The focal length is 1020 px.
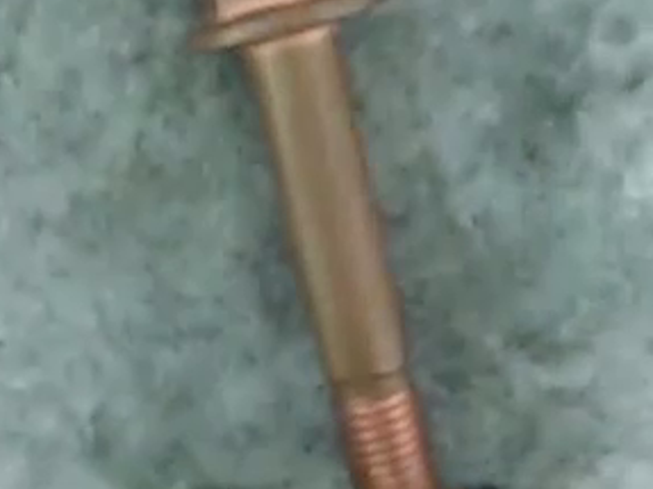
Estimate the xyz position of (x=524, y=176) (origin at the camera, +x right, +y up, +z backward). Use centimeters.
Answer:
(2.2, 0.8, -11.8)

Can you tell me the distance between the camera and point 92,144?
11.4cm

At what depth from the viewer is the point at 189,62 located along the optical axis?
0.114 m

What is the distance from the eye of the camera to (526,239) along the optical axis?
119mm

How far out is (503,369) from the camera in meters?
0.120

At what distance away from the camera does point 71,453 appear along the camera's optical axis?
118mm

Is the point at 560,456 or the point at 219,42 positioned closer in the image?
the point at 219,42

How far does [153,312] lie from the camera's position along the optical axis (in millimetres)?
117

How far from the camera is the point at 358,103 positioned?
11.6 centimetres

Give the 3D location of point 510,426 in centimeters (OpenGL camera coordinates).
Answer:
(2.2, -2.2, -12.1)

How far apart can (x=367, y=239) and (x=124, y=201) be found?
28 millimetres

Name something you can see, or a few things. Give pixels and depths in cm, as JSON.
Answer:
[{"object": "copper bolt", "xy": [324, 244], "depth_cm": 10.7}]

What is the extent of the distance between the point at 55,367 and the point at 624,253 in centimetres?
6.7

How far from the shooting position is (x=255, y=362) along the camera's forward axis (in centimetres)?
11.8
